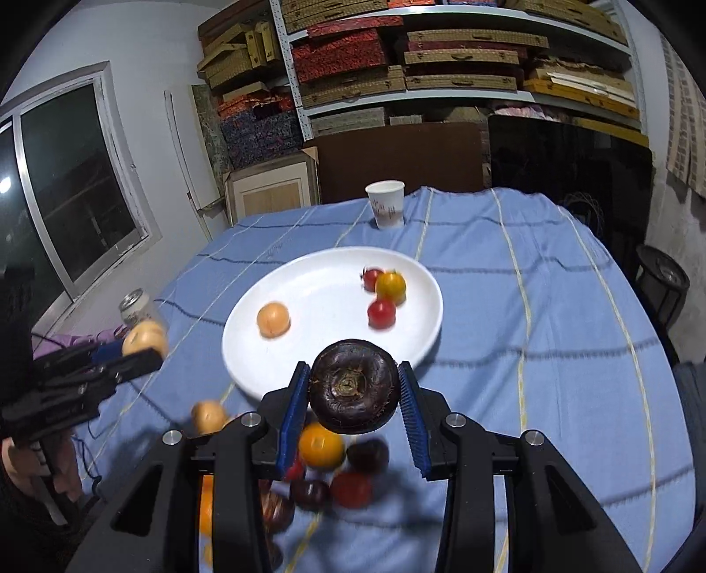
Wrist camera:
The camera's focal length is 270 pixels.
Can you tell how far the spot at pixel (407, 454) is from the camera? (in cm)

19.2 centimetres.

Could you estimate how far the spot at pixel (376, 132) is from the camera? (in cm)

113.5 centimetres.

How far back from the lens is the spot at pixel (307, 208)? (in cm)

69.7 centimetres.

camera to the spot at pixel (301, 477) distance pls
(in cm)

17.8 centimetres.

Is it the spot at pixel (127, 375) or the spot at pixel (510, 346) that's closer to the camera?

The spot at pixel (127, 375).

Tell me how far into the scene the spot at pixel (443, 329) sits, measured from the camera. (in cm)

29.0 centimetres.

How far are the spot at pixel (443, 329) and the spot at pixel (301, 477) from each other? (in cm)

20.8 centimetres.

